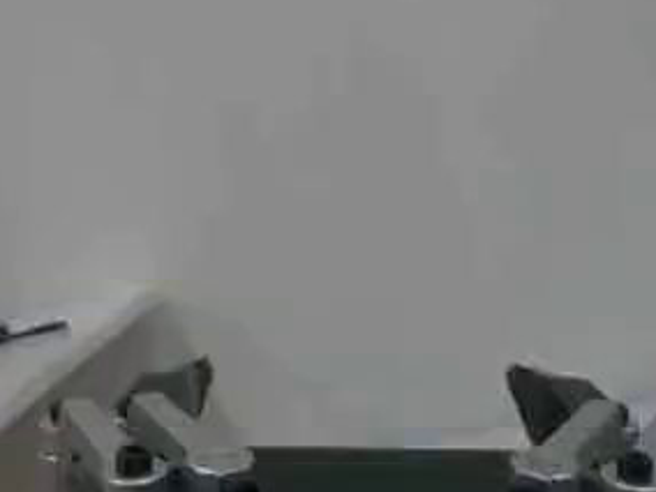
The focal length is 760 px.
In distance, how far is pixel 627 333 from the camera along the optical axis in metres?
0.704

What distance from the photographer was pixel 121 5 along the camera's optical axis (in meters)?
0.718

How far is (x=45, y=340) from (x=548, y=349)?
1.479 feet

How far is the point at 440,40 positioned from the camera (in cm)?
67.2

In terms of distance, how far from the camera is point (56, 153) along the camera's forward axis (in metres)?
0.765

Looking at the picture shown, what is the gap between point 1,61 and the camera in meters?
0.754

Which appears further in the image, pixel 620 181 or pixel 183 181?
pixel 183 181

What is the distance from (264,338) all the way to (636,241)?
363 millimetres

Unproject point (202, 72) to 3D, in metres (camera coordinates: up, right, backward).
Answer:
(0.166, -0.121, -0.718)

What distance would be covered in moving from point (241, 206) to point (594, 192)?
0.329 m

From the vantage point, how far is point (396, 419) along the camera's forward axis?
76.5cm

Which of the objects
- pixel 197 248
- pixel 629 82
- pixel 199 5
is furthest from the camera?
pixel 197 248

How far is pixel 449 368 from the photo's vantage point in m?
0.742

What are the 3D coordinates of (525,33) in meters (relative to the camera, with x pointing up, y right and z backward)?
(0.186, 0.173, -0.656)

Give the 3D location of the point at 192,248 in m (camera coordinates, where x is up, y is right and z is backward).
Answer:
(-0.001, -0.135, -0.761)

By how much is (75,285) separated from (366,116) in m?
0.352

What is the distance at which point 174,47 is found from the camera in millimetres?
718

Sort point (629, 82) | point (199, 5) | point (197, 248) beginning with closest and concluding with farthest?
1. point (629, 82)
2. point (199, 5)
3. point (197, 248)

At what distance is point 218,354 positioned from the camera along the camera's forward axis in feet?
2.570

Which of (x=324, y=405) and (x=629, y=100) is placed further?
(x=324, y=405)

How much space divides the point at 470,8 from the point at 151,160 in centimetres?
33.7

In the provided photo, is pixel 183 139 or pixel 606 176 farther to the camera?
pixel 183 139

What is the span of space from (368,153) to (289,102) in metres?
0.088
